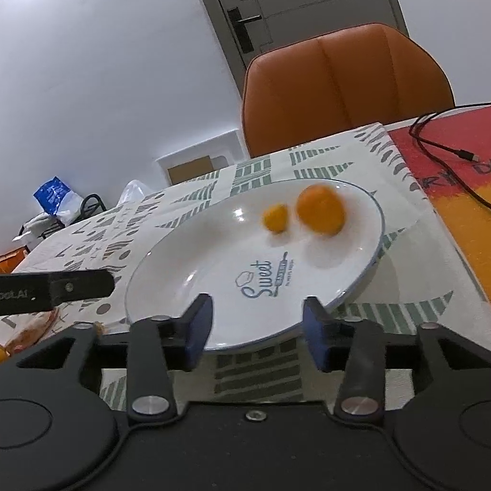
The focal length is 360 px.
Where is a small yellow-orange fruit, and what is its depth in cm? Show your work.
Position in the image: (276, 218)
Edge pixels: (275, 204), (275, 234)
Size in the image = 234 − 204 = 30 px
Real size ≈ 2.7 cm
Distance = focal length × real size ÷ size in the image = 360 × 2.7 ÷ 30 = 32.4 cm
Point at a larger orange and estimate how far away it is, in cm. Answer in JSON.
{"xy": [320, 209], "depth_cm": 27.1}
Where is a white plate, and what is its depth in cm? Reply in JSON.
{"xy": [189, 266], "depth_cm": 31.8}
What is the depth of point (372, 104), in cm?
74.7
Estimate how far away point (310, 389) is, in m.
0.180
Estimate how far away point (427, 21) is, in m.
1.176
